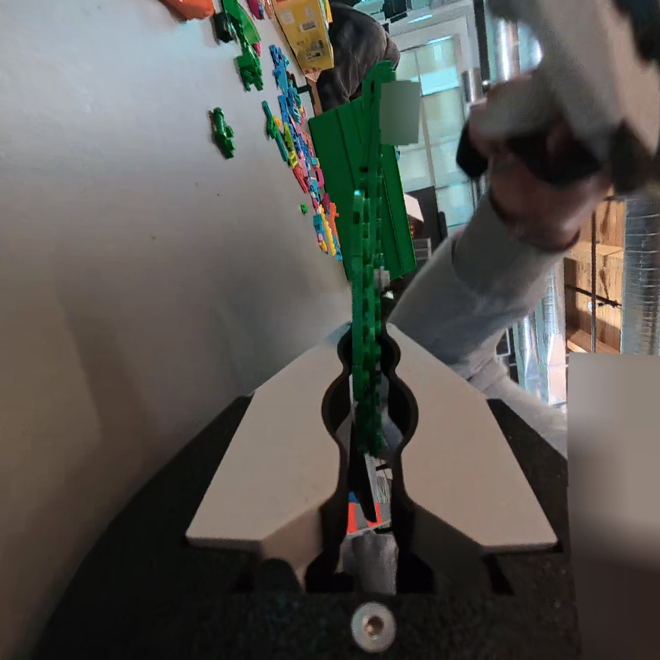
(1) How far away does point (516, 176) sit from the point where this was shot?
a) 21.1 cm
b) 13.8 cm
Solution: a
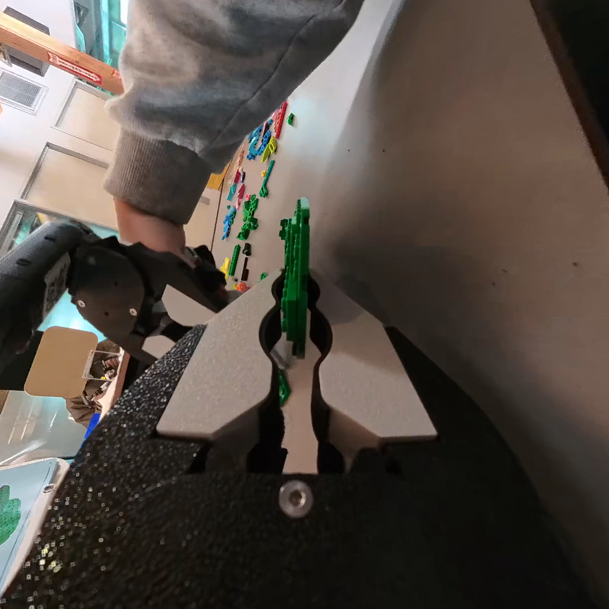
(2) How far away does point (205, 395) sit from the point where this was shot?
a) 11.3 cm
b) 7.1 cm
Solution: b
